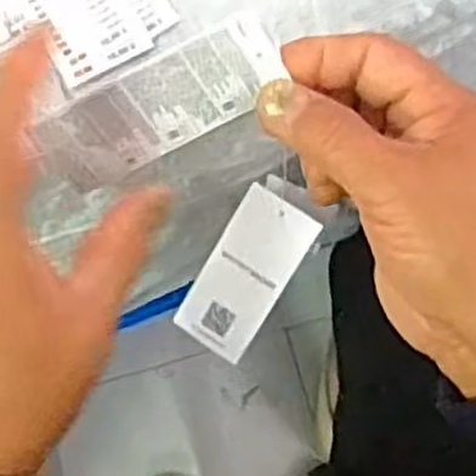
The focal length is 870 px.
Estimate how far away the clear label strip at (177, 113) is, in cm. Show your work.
Endpoints: (50, 165), (276, 43)
Physical size ≈ 9.4 cm
Apparent size = √((276 - 50)² + (165 - 43)²) = 257 px
Distance from the camera = focal length · physical size / apparent size = 870 · 9.4 / 257 = 31.8 cm
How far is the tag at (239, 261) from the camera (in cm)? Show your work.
Endpoints: (290, 203), (200, 343)
Physical size ≈ 9.1 cm
Apparent size = √((290 - 200)² + (343 - 203)²) = 166 px
Distance from the camera = focal length · physical size / apparent size = 870 · 9.1 / 166 = 47.7 cm
